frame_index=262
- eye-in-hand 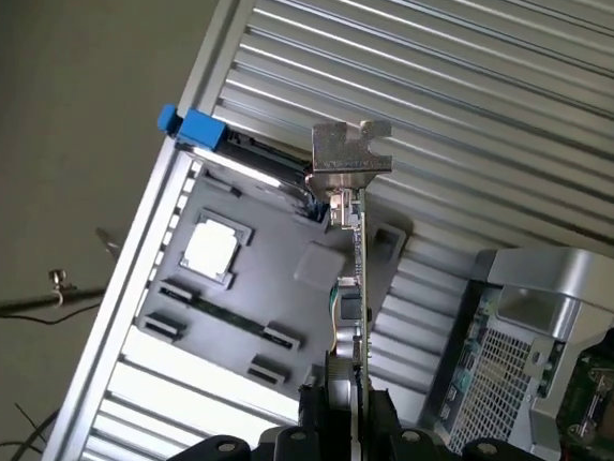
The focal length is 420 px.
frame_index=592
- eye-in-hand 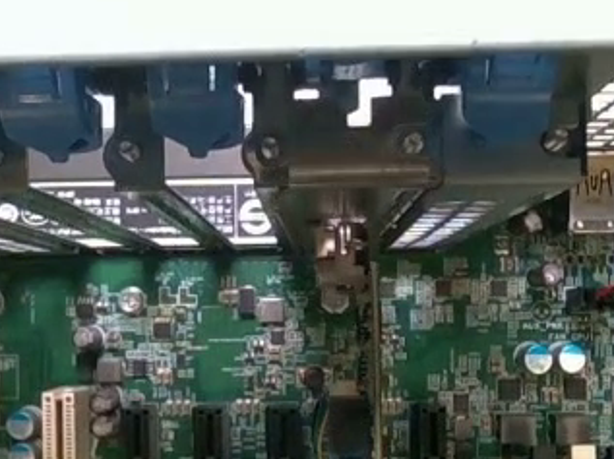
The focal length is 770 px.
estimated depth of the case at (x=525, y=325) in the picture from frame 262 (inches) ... 11.6
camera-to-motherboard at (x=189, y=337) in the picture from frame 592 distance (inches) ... 8.6
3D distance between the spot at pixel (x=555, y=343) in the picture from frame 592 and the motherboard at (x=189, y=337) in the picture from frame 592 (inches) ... 4.1
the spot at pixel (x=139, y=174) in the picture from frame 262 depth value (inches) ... 51.6
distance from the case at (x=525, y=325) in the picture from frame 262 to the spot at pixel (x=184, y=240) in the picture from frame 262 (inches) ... 12.2
